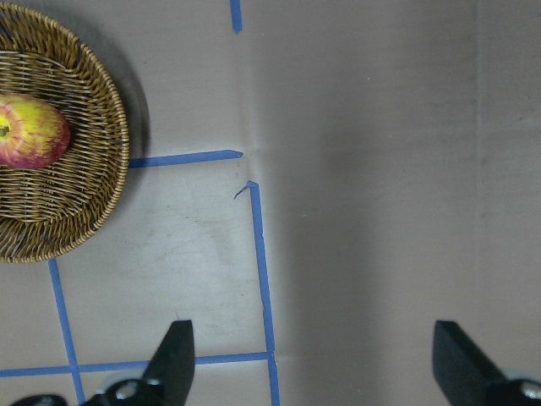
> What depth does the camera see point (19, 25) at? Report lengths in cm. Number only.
37.2
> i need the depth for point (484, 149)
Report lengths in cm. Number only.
40.8
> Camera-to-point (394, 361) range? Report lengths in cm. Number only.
45.3
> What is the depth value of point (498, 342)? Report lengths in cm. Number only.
44.6
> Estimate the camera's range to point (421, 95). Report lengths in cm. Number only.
39.9
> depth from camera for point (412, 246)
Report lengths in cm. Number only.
42.8
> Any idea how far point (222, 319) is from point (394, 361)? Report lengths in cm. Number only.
20.5
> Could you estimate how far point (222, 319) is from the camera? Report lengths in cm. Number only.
44.9
